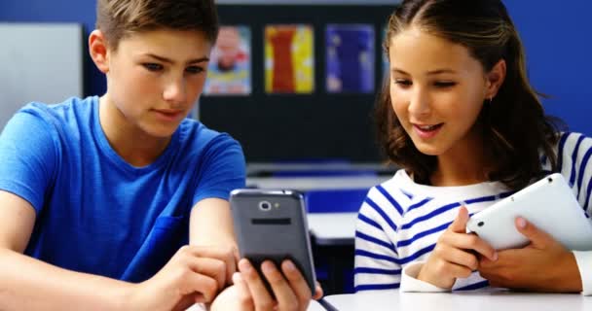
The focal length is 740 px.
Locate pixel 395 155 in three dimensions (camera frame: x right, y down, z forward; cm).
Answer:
(25, 0, 190)

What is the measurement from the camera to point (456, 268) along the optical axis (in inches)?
57.2

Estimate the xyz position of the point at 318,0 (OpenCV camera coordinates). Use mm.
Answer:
(182, -1236, 5914)

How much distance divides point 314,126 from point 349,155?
36 cm

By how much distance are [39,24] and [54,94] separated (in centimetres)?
53

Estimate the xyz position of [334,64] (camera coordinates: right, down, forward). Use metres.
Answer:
(0.31, -0.74, 6.01)

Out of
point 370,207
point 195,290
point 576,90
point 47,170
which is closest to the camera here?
point 195,290

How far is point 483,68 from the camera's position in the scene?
1663mm

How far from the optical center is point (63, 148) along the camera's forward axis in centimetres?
159

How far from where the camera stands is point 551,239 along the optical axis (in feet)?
4.74

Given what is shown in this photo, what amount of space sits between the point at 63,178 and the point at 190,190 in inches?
10.6

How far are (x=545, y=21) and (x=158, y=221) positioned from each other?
4483 millimetres

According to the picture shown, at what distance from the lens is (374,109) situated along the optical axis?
2.01 meters

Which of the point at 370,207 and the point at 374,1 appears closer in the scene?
the point at 370,207

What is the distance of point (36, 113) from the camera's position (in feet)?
5.26

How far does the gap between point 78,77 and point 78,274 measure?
445 centimetres

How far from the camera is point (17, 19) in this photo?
5.92 meters

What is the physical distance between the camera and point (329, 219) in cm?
317

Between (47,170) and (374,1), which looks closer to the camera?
(47,170)

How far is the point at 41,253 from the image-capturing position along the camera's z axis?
1.58m

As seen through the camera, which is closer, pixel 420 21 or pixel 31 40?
pixel 420 21

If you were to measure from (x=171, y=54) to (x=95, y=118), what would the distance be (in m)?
0.30

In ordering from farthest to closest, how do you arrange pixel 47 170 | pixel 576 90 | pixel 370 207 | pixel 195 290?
1. pixel 576 90
2. pixel 370 207
3. pixel 47 170
4. pixel 195 290
